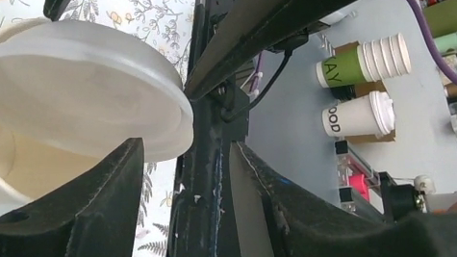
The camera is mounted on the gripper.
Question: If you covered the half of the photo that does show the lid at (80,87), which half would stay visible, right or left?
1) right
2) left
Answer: 1

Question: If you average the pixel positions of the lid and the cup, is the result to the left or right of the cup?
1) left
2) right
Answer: 1

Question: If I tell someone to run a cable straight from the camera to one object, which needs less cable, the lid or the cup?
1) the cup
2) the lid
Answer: 2

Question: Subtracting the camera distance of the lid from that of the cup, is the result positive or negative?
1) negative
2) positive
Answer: 2

